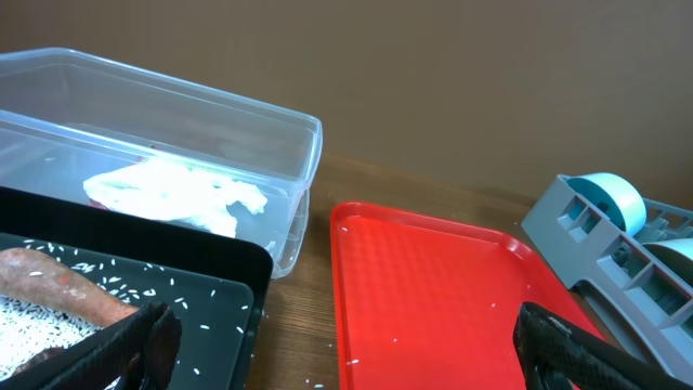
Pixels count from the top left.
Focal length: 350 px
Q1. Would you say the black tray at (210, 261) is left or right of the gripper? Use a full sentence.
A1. In this image, the black tray sits on the gripper's left.

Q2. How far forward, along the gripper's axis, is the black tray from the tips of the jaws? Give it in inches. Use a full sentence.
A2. Counting only the direction the gripper points, the black tray is ahead of the jaw tips by 7.0 in.

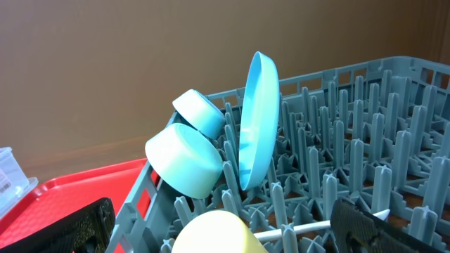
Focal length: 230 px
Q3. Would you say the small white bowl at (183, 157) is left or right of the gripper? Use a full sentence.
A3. In this image, the small white bowl at (183, 157) sits on the gripper's left.

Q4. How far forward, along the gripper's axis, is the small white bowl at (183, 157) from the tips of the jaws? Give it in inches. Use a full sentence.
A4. Counting only the direction the gripper points, the small white bowl at (183, 157) is ahead of the jaw tips by 6.7 in.

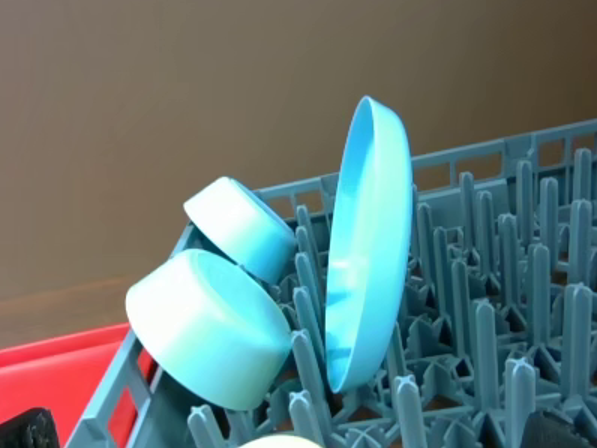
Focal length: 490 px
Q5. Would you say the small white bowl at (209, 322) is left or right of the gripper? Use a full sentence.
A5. In this image, the small white bowl at (209, 322) sits on the gripper's left.

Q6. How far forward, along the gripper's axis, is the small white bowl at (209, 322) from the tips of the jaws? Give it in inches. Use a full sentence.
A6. Counting only the direction the gripper points, the small white bowl at (209, 322) is ahead of the jaw tips by 6.7 in.

